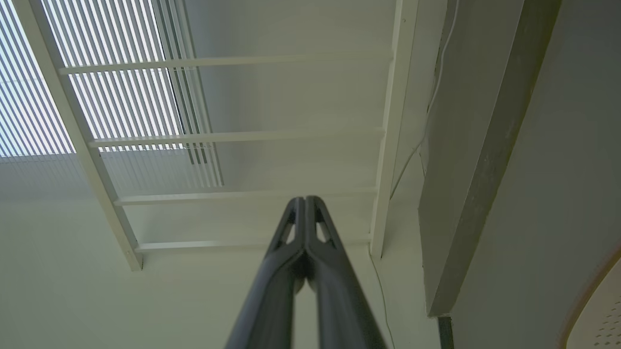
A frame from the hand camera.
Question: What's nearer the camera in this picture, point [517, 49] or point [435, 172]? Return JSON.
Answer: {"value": "point [517, 49]"}

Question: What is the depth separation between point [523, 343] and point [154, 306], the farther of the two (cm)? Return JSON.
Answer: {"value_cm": 34.0}

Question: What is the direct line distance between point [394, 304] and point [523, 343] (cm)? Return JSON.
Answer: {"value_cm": 39.9}

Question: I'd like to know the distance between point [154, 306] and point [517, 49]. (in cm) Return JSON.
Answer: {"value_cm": 127.4}

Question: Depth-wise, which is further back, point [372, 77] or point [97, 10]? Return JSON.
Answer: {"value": "point [372, 77]"}

